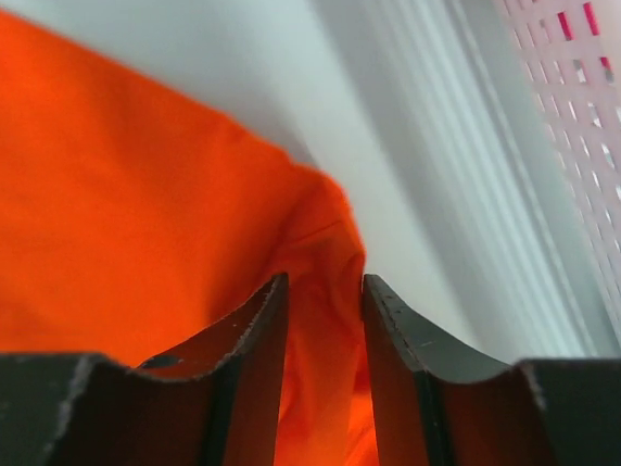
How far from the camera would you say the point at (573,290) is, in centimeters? 17.8 centimeters
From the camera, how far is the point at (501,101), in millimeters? 159 millimeters
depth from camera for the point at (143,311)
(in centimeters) 17.1 centimeters
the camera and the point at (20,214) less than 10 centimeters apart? no
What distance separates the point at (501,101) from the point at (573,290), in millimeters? 88 millimeters
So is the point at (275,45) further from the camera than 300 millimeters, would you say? no
